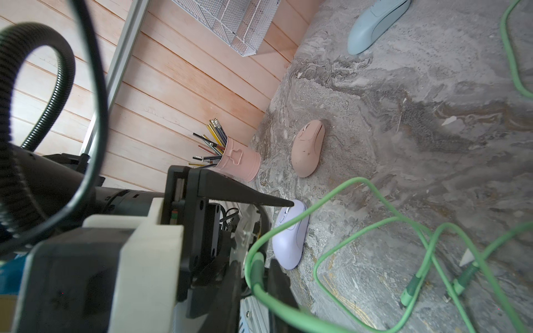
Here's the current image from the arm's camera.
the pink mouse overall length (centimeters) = 10.8
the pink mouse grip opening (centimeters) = 5.5
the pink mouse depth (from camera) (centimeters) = 34.3
